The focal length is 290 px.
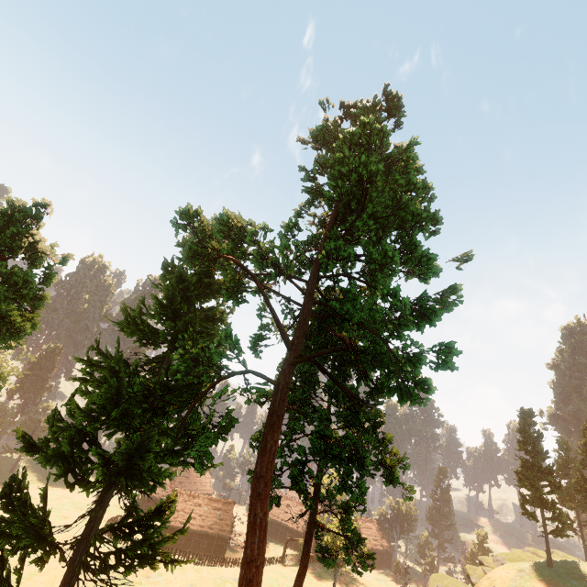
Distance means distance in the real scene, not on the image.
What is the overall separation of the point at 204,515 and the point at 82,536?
5115 centimetres

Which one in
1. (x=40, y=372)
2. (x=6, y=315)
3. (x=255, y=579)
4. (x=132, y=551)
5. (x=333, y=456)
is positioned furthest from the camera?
(x=40, y=372)

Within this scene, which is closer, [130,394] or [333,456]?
[130,394]

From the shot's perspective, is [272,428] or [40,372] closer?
[272,428]

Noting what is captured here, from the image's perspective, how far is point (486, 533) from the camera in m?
60.5

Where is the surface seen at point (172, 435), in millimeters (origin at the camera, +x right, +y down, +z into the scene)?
(-7718, 9068, 18781)

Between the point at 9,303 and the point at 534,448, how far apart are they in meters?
53.0

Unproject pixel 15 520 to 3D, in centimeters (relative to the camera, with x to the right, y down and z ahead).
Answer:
(-1383, 1128, 1459)

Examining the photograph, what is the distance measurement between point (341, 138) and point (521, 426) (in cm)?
4290

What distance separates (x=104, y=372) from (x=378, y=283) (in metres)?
15.7

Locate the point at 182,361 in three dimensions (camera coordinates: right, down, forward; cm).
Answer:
(-565, 347, 1489)

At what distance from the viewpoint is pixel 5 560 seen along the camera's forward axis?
14820 mm

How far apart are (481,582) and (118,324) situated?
151 feet

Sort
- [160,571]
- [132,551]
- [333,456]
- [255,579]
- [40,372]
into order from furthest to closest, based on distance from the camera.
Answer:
[40,372], [160,571], [333,456], [132,551], [255,579]

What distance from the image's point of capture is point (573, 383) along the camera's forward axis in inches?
2926

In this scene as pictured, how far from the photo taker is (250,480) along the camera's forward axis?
18.9 m

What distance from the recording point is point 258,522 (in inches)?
430

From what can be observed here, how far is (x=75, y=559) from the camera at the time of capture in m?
14.4

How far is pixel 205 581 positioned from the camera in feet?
132

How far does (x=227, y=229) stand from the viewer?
50.8 feet

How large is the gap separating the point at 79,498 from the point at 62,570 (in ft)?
101

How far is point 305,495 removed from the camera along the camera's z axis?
16.6 meters

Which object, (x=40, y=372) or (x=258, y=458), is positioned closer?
(x=258, y=458)
